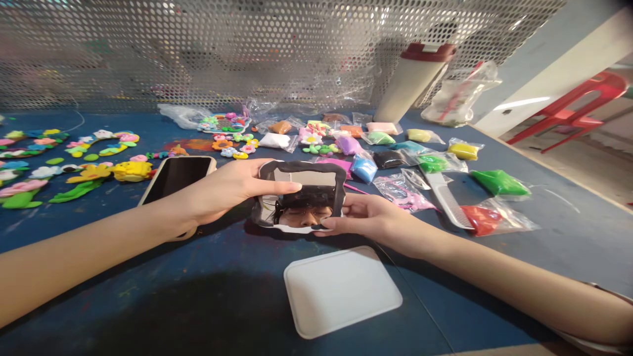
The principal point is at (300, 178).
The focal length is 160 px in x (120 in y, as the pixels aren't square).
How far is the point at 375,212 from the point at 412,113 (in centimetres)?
52.1

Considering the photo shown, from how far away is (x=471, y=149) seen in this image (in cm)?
32.1

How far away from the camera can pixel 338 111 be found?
0.454 m

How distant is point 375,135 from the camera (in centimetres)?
33.7

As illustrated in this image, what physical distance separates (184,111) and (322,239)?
0.468 metres

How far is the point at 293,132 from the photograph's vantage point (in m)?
0.376

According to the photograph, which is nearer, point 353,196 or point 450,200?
point 353,196

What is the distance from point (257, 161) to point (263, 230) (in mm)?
116

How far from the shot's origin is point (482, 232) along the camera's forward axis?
0.199 m

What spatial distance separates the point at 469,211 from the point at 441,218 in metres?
0.038

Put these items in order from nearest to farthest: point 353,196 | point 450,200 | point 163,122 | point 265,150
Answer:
point 353,196, point 450,200, point 265,150, point 163,122

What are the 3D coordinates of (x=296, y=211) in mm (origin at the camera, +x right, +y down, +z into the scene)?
(-9, 105, 376)

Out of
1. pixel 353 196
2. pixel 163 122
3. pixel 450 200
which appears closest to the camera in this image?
pixel 353 196

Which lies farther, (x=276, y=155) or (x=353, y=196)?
(x=276, y=155)

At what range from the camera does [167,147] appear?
0.321m

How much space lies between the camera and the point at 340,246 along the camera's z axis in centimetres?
19.2

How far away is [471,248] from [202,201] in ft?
0.800

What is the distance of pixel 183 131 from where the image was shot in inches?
14.72

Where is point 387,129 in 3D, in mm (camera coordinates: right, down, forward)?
(206, -154, 372)

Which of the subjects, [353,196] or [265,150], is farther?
[265,150]

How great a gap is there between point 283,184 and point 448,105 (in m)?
0.512

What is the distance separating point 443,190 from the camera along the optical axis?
25.0 cm

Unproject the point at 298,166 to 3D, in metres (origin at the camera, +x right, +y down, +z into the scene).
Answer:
(-0.002, -0.018, 0.180)
